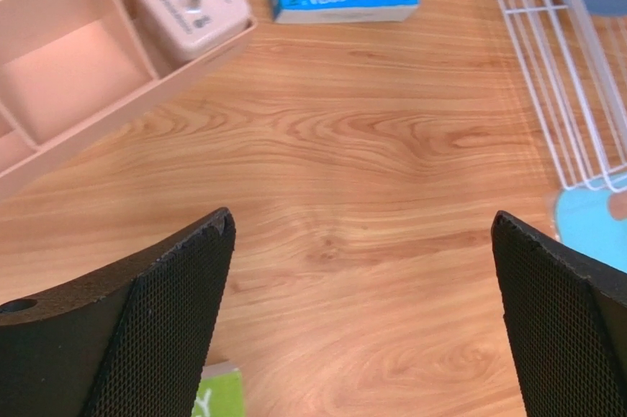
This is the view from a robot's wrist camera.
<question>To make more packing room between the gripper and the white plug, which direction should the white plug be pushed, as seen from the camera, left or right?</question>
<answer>Left</answer>
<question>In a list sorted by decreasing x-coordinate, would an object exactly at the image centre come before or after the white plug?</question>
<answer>Before</answer>
